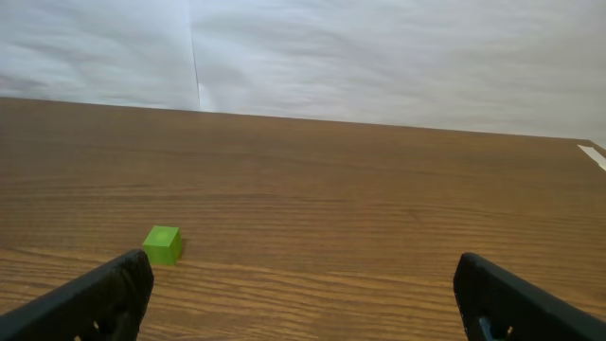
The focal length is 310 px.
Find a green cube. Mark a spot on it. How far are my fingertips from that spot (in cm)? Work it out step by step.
Where the fingertips would meet: pixel (302, 269), depth ≈ 9.9 cm
Green cube: pixel (163, 241), depth ≈ 30.5 cm
Forward = object depth − fingertip depth = 30.5 − 9.9 = 20.6 cm
Right of the fingertips ≈ -13.7 cm
Down from the fingertips ≈ 3.6 cm
Straight-line distance = √(forward² + right² + down²) = √(20.6² + (-13.7)² + 3.6²) = 25.0 cm
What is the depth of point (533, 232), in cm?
38.1
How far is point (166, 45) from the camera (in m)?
0.58
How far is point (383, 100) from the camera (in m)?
0.61
